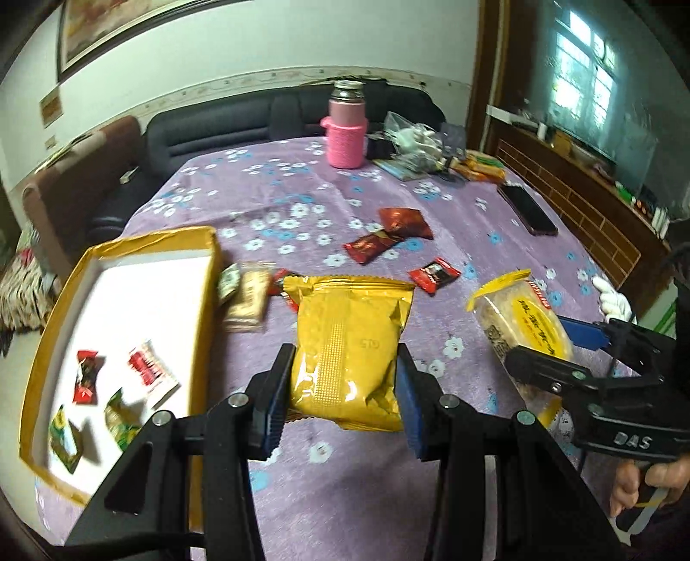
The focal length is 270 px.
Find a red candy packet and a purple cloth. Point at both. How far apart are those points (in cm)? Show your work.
Red candy packet: pixel (406, 222), depth ≈ 32.9 cm
Purple cloth: pixel (336, 493), depth ≈ 14.4 cm
Offset across the image ≈ 24.2 cm
Depth offset = 32.9 − 14.4 = 18.5 cm
Distance = √(offset across the image² + depth offset²) = √(24.2² + 18.5²) = 30.5 cm
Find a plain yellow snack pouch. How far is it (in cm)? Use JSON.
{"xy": [350, 320], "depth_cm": 11.1}
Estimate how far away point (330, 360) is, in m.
0.098
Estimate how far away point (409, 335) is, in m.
0.243
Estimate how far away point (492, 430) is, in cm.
6.2
